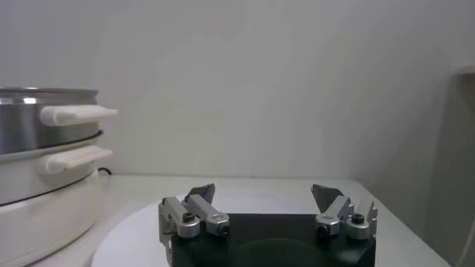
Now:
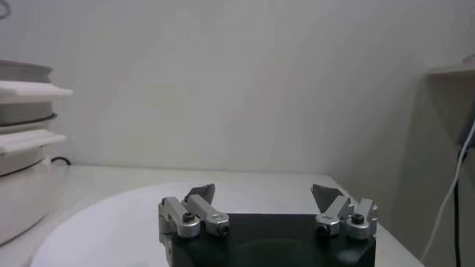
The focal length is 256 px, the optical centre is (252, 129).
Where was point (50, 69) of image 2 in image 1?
[96, 91]
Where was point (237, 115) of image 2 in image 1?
[263, 123]
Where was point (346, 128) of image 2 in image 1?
[372, 132]
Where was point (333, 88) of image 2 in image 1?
[357, 93]
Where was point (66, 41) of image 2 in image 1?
[105, 62]
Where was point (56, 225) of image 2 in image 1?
[105, 230]
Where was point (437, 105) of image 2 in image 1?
[470, 105]
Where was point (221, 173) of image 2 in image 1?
[251, 180]
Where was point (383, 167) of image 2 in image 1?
[413, 171]
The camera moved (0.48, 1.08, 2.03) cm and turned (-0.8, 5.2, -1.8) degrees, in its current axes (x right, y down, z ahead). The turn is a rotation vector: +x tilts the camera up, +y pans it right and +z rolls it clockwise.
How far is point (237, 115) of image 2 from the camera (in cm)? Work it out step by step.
Same point in image 1: (263, 123)
Lens distortion: small
Without the rotation = (263, 123) rotated by (0.8, -5.2, 1.8) degrees = (240, 119)
Disparity in y = 119 - 115 = 4 px, too small to triangulate
Depth by eye ≈ 60.6 cm
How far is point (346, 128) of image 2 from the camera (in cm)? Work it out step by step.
Same point in image 1: (372, 132)
Lens distortion: small
Without the rotation = (372, 132) rotated by (0.8, -5.2, 1.8) degrees = (345, 132)
Disparity in y = 132 - 128 = 4 px, too small to triangulate
Depth by eye ≈ 63.0 cm
